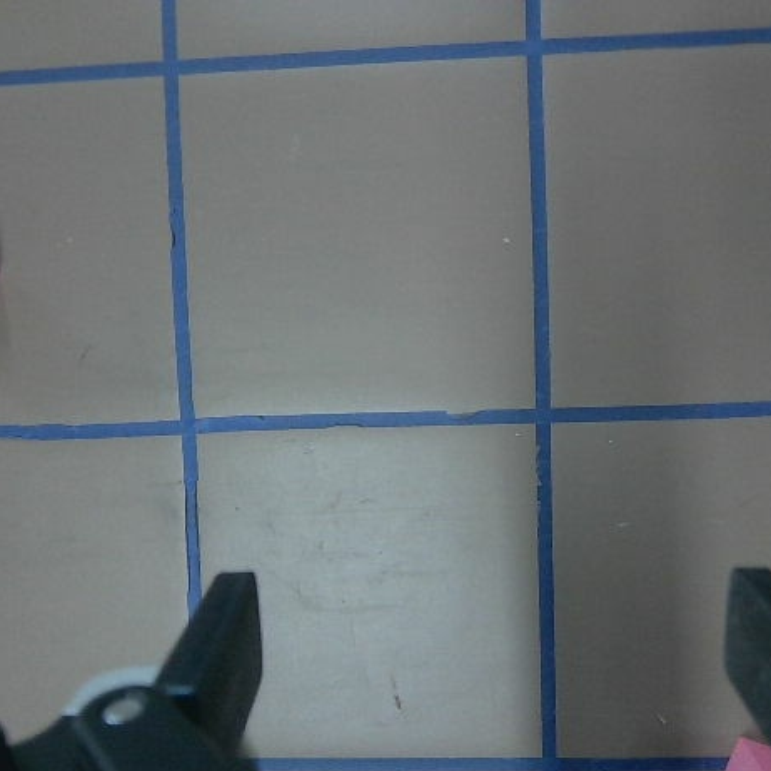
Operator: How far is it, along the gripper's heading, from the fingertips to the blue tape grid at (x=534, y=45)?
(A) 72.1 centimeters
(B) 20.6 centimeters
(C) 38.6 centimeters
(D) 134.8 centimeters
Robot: (C)
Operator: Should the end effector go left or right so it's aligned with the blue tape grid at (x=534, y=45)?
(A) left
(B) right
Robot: (B)
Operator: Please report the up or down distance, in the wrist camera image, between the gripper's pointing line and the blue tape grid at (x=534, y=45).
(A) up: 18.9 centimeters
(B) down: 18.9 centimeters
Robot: (A)
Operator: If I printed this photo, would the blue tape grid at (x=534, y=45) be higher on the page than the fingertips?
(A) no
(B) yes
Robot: (B)
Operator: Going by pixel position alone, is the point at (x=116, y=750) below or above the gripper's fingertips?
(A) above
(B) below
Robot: (B)
